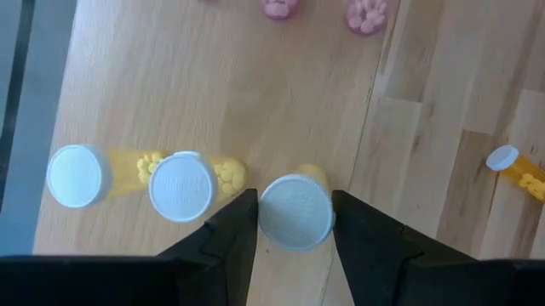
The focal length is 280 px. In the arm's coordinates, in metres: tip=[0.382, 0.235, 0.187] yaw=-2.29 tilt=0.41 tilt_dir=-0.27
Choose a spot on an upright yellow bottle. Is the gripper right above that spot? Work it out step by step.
Upright yellow bottle: pixel (295, 213)
Spot straight below the gripper: (299, 203)
Error right in the picture ≈ 0.000 m
Error up in the picture ≈ -0.001 m
Picture right, in the arm's axes = (cos(yaw), sin(yaw)) = (cos(-2.29), sin(-2.29)) = (-0.659, -0.752)
Picture up, in the arm's axes = (-sin(yaw), cos(yaw)) = (0.752, -0.659)
Move = error right × picture right + error up × picture up = 0.000 × (-0.659, -0.752) + (-0.001) × (0.752, -0.659) = (-0.001, 0.001) m
Target = tip + move = (0.382, 0.235) + (-0.001, 0.001) = (0.381, 0.236) m
Distance to move = √((-0.001)² + 0.001²) = 0.001 m
Lined up (within 0.02 m)? 0.001 < 0.02, so yes
